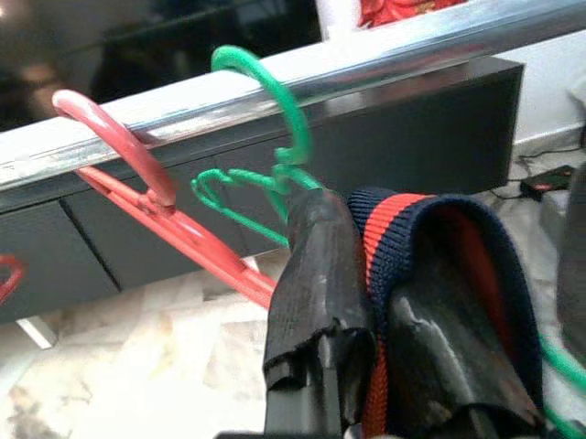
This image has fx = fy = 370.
depth from camera for the spot at [498, 301]

That's 6.8 cm.

Which of the spot at [346, 23] and the spot at [376, 62] is the camera farther from?

That's the spot at [346, 23].

Who is nearer to the camera, the spot at [11, 406] or the spot at [367, 229]?

the spot at [367, 229]

How far is the spot at [27, 47] from me, looking through this camera?

That's 90.3 cm.

